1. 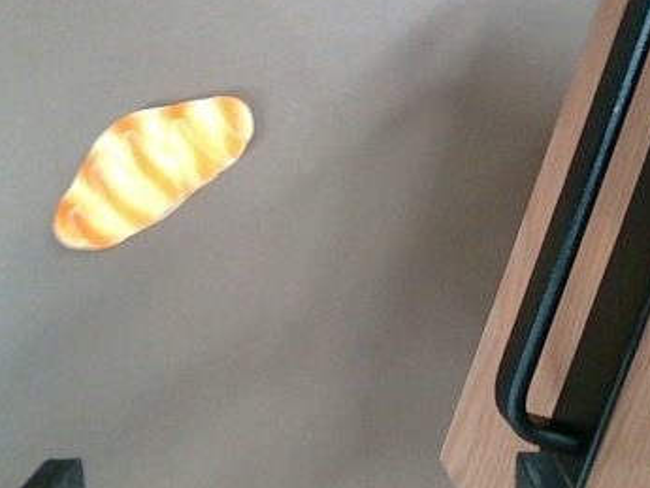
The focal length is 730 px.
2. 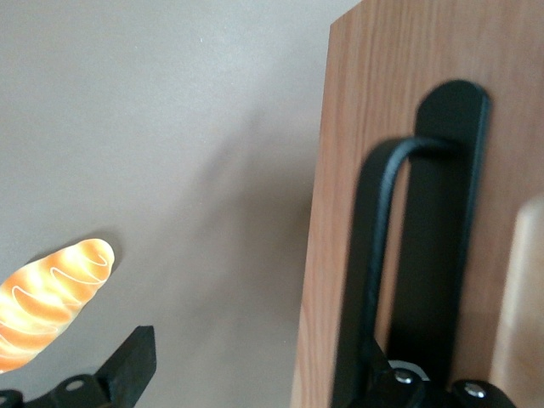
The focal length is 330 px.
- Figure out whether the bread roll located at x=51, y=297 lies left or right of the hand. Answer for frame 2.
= left
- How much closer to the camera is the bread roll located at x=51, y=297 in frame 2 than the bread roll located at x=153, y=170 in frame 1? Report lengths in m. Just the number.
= 0.173
